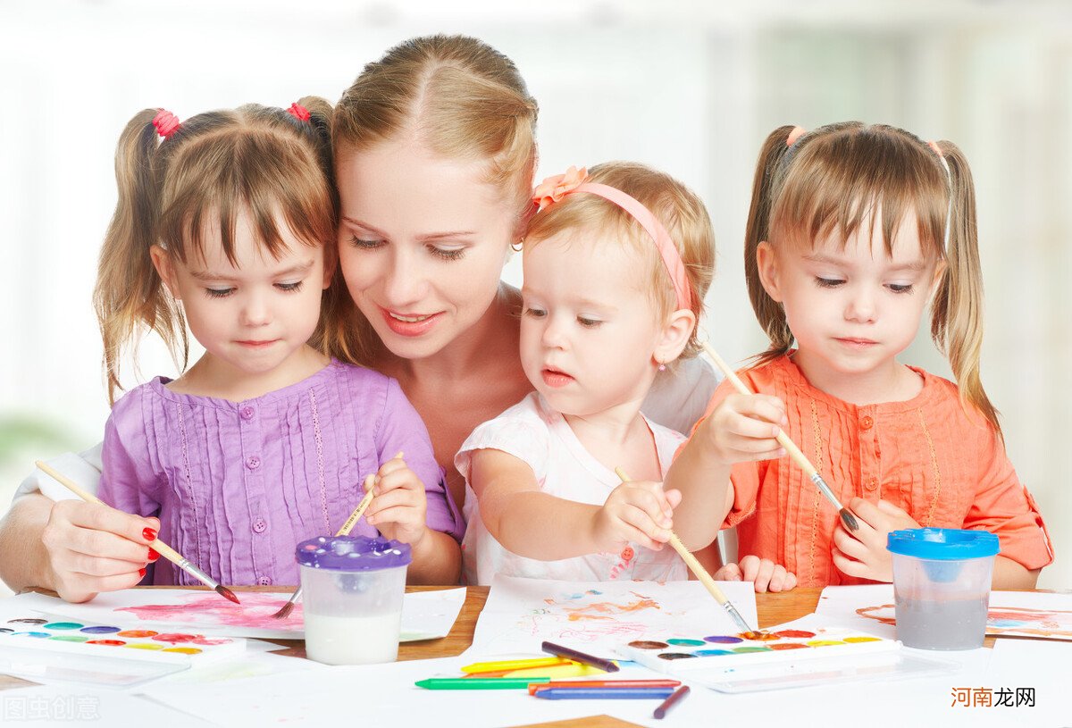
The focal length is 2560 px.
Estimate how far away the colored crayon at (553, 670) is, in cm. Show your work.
Edges: (504, 677), (599, 669)
Physical size ≈ 6.1 cm
Size in pixels = √((599 − 504)² + (677 − 669)²) = 95 px
Distance from the camera = focal length × physical size / size in pixels = 2560 × 6.1 / 95 = 164.4 cm
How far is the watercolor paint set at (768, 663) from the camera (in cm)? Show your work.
Edges: (622, 648), (954, 667)
Physical size ≈ 21.7 cm
Size in pixels = √((954 − 622)² + (667 − 648)²) = 333 px
Distance from the camera = focal length × physical size / size in pixels = 2560 × 21.7 / 333 = 166.8 cm
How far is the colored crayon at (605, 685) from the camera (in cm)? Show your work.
Edges: (527, 690), (680, 681)
Physical size ≈ 9.7 cm
Size in pixels = √((680 − 527)² + (690 − 681)²) = 153 px
Distance from the camera = focal length × physical size / size in pixels = 2560 × 9.7 / 153 = 162.3 cm
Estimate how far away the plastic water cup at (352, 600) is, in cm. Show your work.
Edges: (352, 536), (352, 665)
Physical size ≈ 8.4 cm
Size in pixels = 665 − 536 = 129 px
Distance from the camera = focal length × physical size / size in pixels = 2560 × 8.4 / 129 = 166.7 cm
